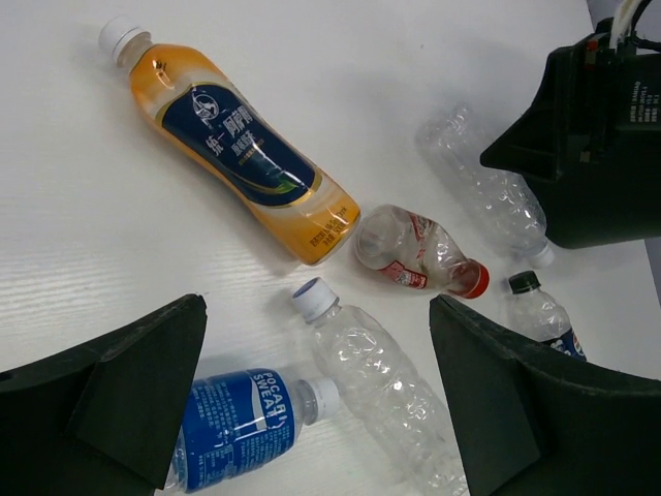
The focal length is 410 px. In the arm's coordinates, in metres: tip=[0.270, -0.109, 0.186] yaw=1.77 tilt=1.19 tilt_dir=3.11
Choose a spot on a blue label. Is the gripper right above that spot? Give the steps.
Blue label: pixel (238, 426)
Spot straight below the gripper: (208, 327)
Error right in the image ≈ 0.008 m
Error up in the image ≈ -0.061 m
Image right, in the arm's axes = (cos(yaw), sin(yaw)) = (cos(1.77), sin(1.77)) = (-0.198, 0.980)
Image up, in the arm's axes = (-sin(yaw), cos(yaw)) = (-0.980, -0.198)
Move = error right × image right + error up × image up = 0.008 × (-0.198, 0.980) + (-0.061) × (-0.980, -0.198) = (0.058, 0.020) m
Target = tip + move = (0.270, -0.109) + (0.058, 0.020) = (0.328, -0.089) m
Length of the move = √(0.058² + 0.020²) = 0.061 m
Lined up (within 0.02 m)? 0.061 ≥ 0.02, so no
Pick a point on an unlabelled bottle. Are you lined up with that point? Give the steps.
Unlabelled bottle: pixel (384, 392)
Spot straight below the gripper: (208, 327)
Error right in the image ≈ 0.127 m
Error up in the image ≈ -0.048 m
Image right, in the arm's axes = (cos(yaw), sin(yaw)) = (cos(1.77), sin(1.77)) = (-0.198, 0.980)
Image up, in the arm's axes = (-sin(yaw), cos(yaw)) = (-0.980, -0.198)
Move = error right × image right + error up × image up = 0.127 × (-0.198, 0.980) + (-0.048) × (-0.980, -0.198) = (0.022, 0.134) m
Target = tip + move = (0.270, -0.109) + (0.022, 0.134) = (0.292, 0.025) m
Length of the move = √(0.022² + 0.134²) = 0.136 m
Lined up (within 0.02 m)? 0.136 ≥ 0.02, so no
